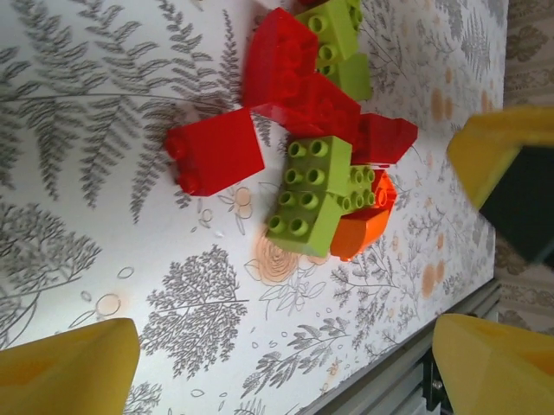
Question: width check, the red lego at x=216, y=153 vs 2 inches: is it wider
(A) No
(B) Yes
Answer: A

